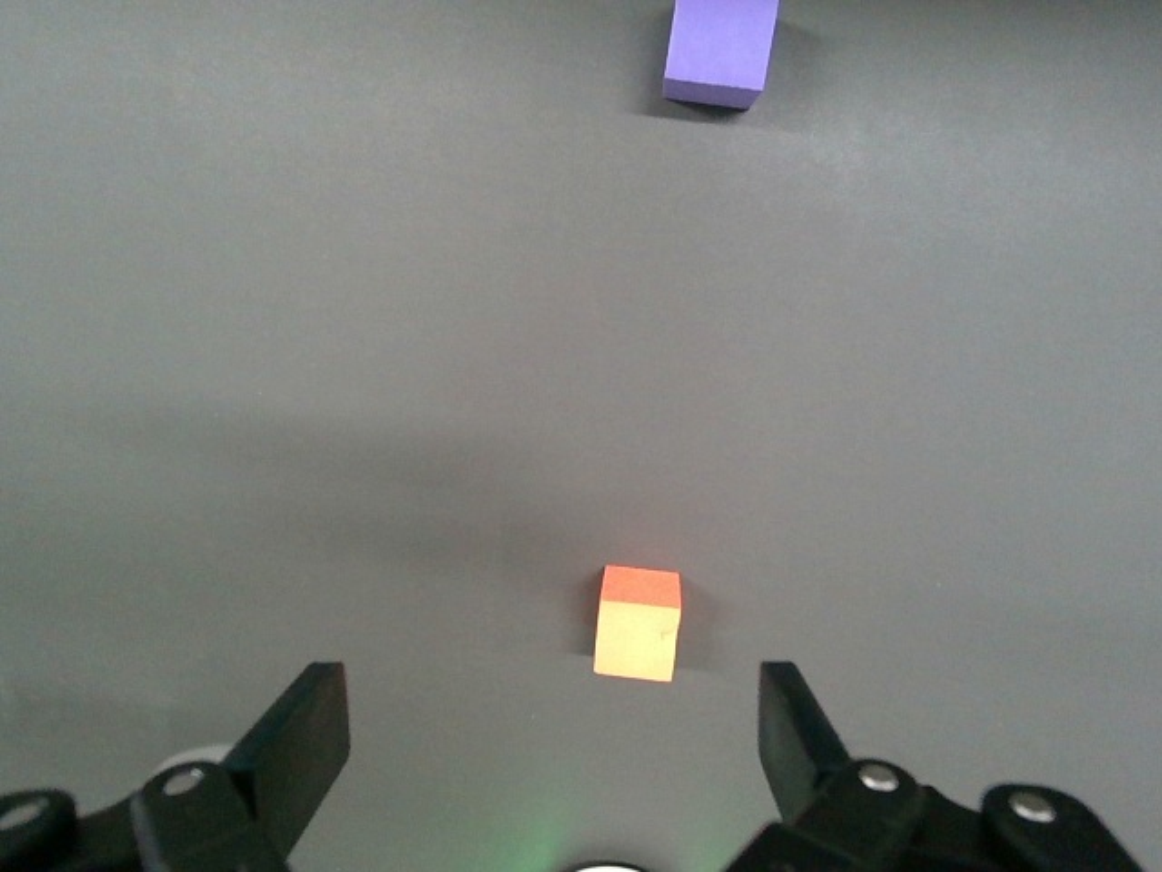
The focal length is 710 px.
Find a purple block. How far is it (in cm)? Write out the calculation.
Position in the image: (719, 37)
Endpoints: (671, 42), (768, 56)
Apparent size = √((768 - 671)² + (56 - 42)²) = 98 px
Physical size ≈ 6.0 cm
Depth = focal length · physical size / apparent size = 710 · 6.0 / 98 = 43.5 cm
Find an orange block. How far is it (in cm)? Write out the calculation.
Position in the image: (640, 616)
Endpoints: (632, 676), (644, 569)
Apparent size = √((644 - 632)² + (676 - 569)²) = 108 px
Physical size ≈ 8.2 cm
Depth = focal length · physical size / apparent size = 710 · 8.2 / 108 = 53.9 cm
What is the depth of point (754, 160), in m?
0.491
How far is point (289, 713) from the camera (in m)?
0.127
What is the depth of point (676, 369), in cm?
53.1
